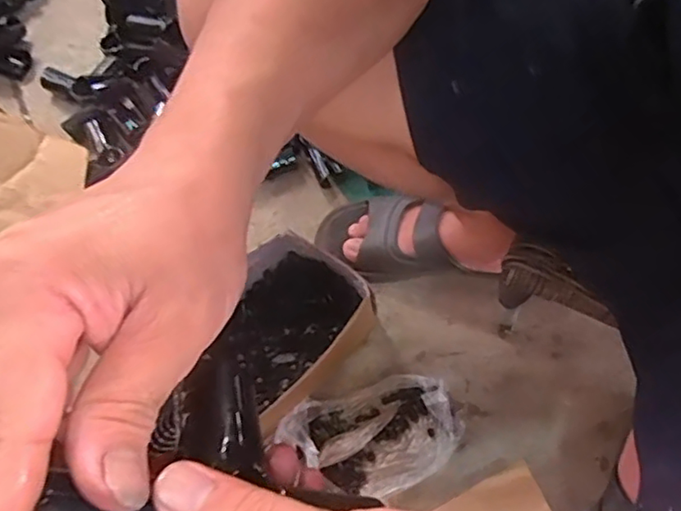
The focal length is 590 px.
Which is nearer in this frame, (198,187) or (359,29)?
(198,187)

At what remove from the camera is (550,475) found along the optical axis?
625 millimetres

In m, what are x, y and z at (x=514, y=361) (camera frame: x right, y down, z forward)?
(0.212, 0.128, 0.689)

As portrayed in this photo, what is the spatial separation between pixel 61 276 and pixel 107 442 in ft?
0.171

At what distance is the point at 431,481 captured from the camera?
2.064ft

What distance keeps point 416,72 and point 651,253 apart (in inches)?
8.53

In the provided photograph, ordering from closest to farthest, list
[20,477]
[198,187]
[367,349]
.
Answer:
[20,477] → [198,187] → [367,349]

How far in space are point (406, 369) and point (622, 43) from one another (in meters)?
0.422

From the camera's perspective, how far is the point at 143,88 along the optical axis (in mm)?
852

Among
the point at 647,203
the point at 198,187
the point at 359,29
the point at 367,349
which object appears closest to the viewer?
the point at 198,187

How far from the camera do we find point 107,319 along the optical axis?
20.4cm

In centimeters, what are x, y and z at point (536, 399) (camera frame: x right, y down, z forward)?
(23.2, 17.1, 66.6)

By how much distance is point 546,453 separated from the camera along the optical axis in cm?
63.7

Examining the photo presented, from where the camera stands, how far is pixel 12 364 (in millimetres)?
185

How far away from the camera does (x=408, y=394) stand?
67.0 centimetres

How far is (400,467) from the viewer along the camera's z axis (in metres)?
0.646

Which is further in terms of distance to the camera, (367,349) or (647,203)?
(367,349)

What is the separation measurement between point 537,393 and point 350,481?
0.239m

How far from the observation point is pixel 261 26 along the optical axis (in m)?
0.274

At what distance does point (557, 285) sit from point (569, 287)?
0.40 inches

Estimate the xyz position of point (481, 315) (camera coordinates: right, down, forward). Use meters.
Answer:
(0.171, 0.073, 0.699)

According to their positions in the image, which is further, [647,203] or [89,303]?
[647,203]

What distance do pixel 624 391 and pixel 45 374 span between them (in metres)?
0.640
